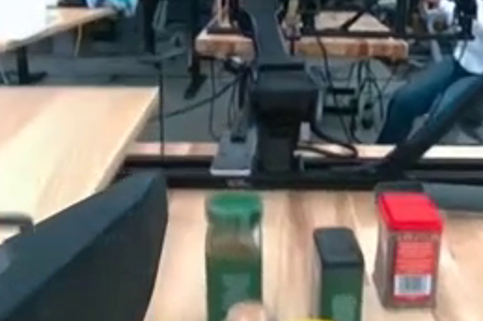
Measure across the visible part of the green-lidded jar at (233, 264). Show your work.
True span ≈ 4.2 cm
Opposite edges: (206, 264), (262, 264)
Span in the image = 262 − 206 = 56 px
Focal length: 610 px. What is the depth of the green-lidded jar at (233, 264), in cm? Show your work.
Depth = focal length × true span ÷ span in the image = 610 × 4.2 ÷ 56 = 45.8 cm
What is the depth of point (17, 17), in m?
2.330
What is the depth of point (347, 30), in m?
2.496
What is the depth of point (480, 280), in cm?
56.4
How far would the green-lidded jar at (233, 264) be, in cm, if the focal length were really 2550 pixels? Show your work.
Depth = focal length × true span ÷ span in the image = 2550 × 4.2 ÷ 56 = 191.2 cm
